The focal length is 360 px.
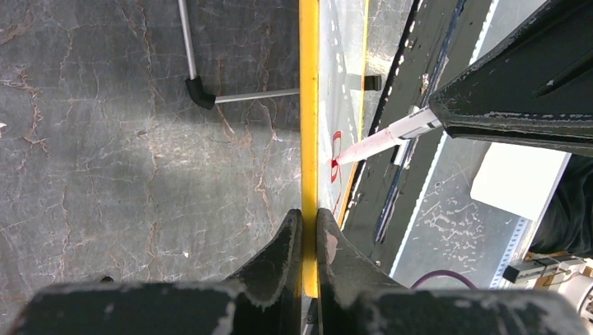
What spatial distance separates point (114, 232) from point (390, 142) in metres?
0.212

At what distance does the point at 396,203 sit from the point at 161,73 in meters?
0.302

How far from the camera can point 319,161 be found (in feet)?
0.414

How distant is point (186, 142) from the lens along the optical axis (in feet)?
0.883

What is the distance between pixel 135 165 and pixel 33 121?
6.3 centimetres

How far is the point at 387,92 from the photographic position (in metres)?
0.365

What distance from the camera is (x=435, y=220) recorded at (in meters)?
0.489

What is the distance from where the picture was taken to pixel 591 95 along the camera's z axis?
0.106 metres

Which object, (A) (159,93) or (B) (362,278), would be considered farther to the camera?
(A) (159,93)

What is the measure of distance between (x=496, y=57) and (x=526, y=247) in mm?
768

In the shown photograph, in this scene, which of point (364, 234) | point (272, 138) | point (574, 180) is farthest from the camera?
point (574, 180)

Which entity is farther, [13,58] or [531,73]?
[13,58]

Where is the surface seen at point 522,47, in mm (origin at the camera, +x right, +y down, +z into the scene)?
(80, -43, 122)

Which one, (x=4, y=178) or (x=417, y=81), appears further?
(x=417, y=81)

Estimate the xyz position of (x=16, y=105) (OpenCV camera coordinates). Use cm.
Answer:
(-15.9, -3.5, 21.0)

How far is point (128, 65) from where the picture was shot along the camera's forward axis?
0.233 meters

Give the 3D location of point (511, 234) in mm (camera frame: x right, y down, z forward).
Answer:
(417, 131, 662)

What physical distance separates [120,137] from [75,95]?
36mm

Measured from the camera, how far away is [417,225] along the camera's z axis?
18.54 inches

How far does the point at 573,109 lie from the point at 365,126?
0.256 m

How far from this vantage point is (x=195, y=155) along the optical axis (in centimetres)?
27.6

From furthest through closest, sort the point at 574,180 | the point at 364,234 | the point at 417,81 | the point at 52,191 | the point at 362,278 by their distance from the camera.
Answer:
the point at 574,180, the point at 364,234, the point at 417,81, the point at 52,191, the point at 362,278

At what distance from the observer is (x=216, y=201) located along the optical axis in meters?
0.299
